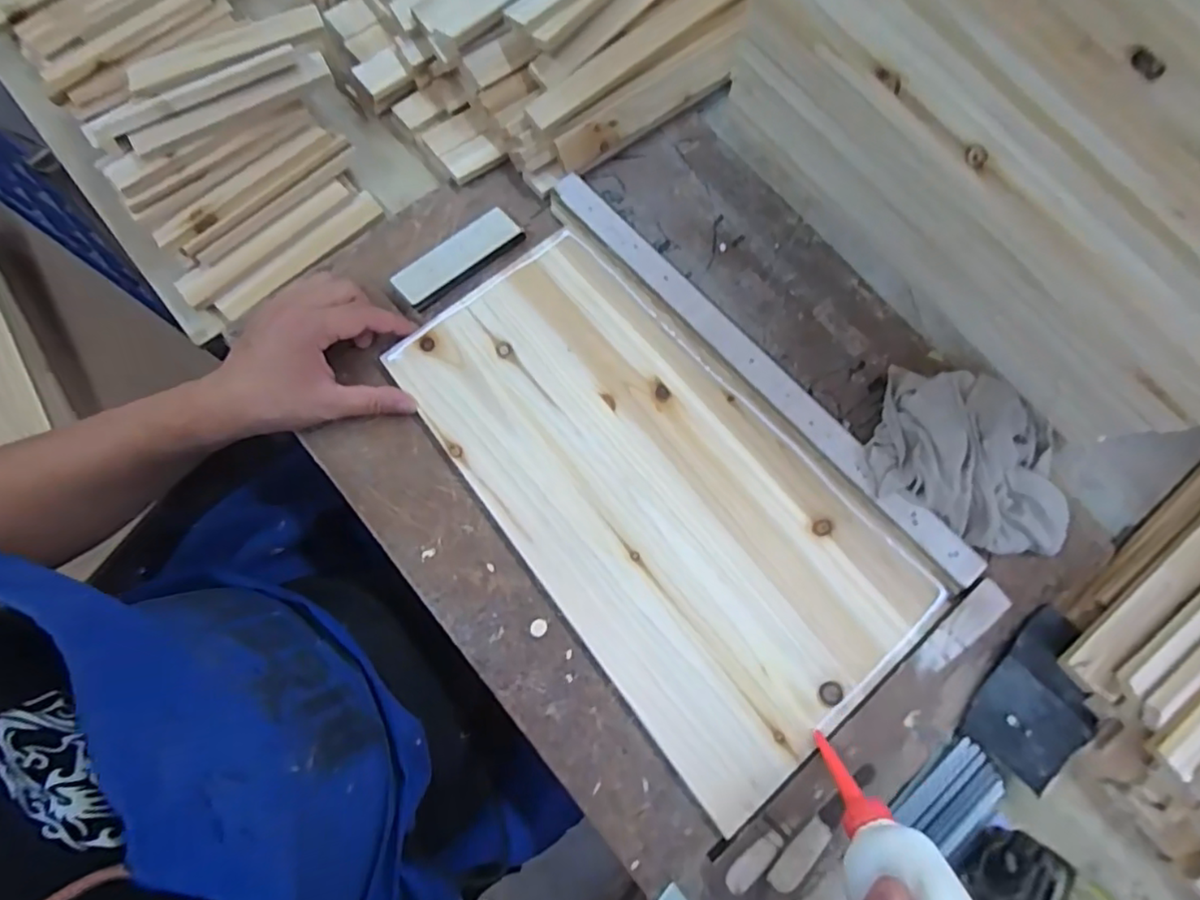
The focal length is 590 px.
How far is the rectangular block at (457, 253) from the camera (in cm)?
49.2
